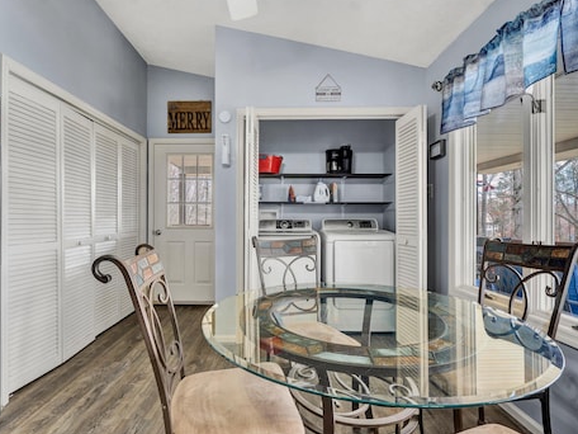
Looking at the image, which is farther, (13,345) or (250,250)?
(250,250)

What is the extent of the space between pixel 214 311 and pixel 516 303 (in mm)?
1765

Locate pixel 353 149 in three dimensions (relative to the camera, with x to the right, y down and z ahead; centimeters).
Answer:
(73, -79, 429)

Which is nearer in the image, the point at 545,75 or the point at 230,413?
the point at 230,413

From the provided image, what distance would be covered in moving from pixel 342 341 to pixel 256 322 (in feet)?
1.13

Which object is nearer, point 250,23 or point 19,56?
point 19,56

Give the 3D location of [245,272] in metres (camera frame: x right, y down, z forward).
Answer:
(-0.36, 0.44, 2.86)

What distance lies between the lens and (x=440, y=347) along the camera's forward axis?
1156 millimetres

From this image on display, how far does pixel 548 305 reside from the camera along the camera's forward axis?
201cm

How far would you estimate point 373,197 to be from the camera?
14.2ft

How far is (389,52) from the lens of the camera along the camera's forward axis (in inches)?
124

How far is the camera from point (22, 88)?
2140 millimetres

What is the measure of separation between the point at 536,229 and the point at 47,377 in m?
3.19

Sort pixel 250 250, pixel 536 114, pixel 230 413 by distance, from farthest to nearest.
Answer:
pixel 250 250 > pixel 536 114 > pixel 230 413

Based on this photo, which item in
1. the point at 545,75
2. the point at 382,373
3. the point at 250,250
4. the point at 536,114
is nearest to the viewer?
the point at 382,373

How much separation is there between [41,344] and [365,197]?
11.2 feet

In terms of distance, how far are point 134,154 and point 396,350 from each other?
368 centimetres

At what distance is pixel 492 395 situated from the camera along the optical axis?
860 millimetres

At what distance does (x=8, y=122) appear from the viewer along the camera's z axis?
202 cm

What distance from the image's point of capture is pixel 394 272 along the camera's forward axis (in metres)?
3.49

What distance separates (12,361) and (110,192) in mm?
1736

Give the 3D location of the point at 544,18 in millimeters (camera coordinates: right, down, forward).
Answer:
(1146, -896, 1719)

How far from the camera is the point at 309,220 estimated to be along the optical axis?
426 cm
